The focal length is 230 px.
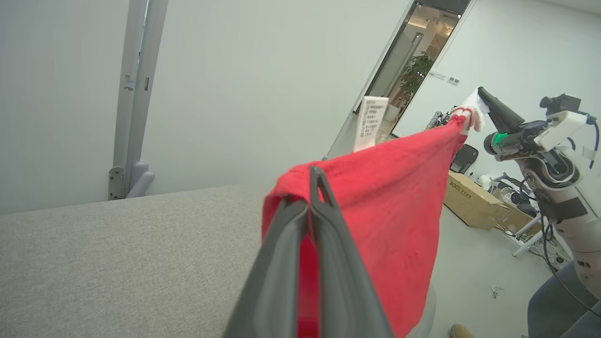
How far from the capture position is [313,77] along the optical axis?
3.146ft

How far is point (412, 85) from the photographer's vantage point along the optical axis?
3.811 m

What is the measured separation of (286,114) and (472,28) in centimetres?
375.8

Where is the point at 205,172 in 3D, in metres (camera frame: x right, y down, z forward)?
(-0.364, 0.044, 0.881)

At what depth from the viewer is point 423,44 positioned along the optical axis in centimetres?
368.9

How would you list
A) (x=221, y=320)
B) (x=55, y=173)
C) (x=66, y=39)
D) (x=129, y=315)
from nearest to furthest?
(x=129, y=315), (x=221, y=320), (x=66, y=39), (x=55, y=173)

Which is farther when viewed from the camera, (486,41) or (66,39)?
(486,41)

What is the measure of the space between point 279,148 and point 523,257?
2588mm

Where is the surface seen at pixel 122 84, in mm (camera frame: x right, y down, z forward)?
(-432, -187, 542)

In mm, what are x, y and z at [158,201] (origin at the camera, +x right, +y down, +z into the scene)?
(-278, 78, 444)

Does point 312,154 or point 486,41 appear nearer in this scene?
point 312,154

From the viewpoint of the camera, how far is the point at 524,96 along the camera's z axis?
280.3 centimetres

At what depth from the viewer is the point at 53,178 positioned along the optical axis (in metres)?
0.544

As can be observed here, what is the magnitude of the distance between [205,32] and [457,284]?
69.63 inches

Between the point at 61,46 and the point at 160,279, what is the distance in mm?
501

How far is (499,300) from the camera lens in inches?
52.71

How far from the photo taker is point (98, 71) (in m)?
0.495

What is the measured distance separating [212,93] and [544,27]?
13.307 ft

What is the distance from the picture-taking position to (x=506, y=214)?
231.2 centimetres

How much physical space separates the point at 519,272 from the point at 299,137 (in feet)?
7.027

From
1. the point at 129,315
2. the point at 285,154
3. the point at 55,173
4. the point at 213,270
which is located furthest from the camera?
the point at 285,154

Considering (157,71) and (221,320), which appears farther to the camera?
(157,71)

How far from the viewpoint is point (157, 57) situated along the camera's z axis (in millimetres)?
566
